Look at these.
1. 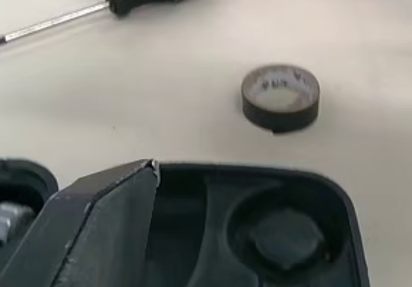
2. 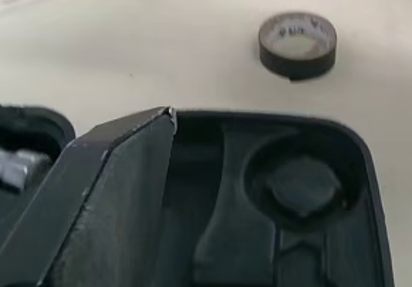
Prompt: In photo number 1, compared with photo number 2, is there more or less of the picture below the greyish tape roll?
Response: less

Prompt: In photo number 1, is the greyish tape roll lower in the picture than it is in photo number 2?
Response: yes

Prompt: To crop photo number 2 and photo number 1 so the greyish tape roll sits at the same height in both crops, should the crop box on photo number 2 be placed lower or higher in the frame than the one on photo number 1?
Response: higher

